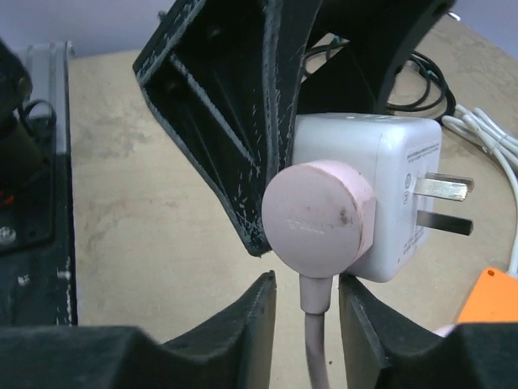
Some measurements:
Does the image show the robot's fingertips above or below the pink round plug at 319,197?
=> below
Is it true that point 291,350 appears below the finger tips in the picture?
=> yes
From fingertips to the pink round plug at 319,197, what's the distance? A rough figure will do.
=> 5 cm
